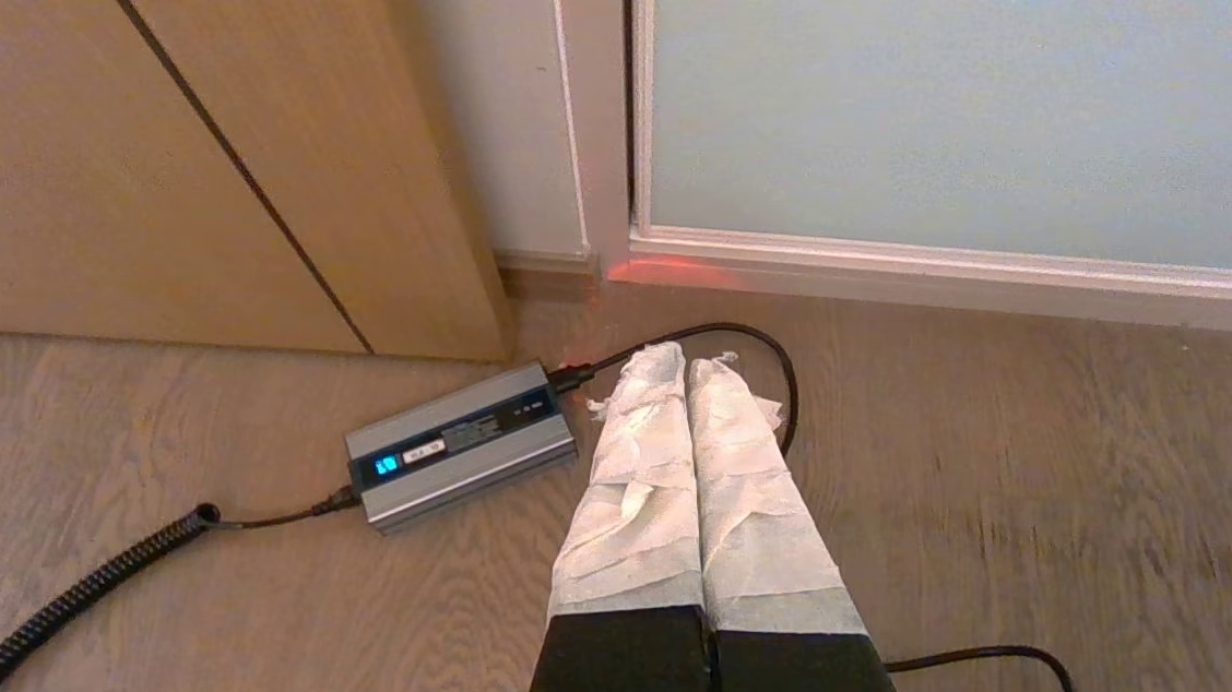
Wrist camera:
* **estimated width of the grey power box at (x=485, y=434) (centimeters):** 11
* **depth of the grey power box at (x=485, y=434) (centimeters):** 73
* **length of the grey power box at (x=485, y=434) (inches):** 9
